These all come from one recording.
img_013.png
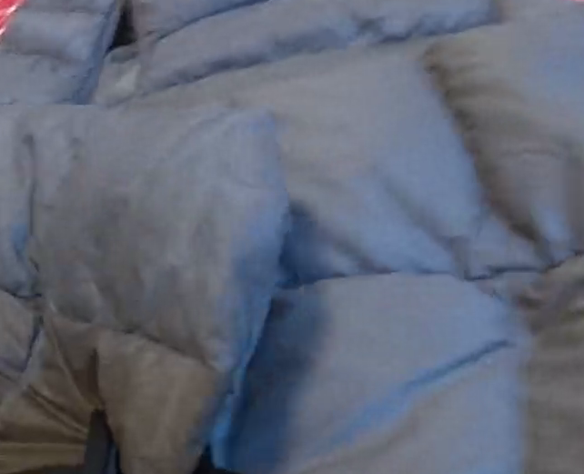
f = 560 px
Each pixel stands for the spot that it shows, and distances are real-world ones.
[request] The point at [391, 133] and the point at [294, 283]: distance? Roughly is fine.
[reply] 6 cm
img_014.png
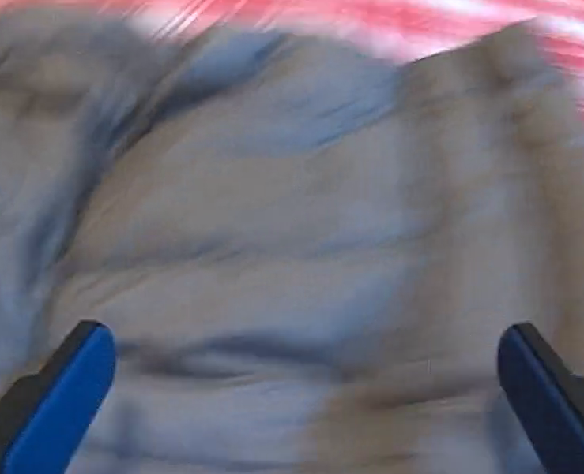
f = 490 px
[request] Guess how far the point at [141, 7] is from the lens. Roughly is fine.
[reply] 47 cm
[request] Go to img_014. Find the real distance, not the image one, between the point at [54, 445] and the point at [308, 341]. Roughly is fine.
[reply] 9 cm
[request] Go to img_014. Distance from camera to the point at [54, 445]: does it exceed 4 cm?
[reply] yep
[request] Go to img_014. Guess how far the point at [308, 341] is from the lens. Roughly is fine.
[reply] 16 cm
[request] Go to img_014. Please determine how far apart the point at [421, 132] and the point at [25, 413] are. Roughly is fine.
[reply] 22 cm
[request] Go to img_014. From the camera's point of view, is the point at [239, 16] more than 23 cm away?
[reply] yep
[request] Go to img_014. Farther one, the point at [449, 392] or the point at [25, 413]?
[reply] the point at [449, 392]
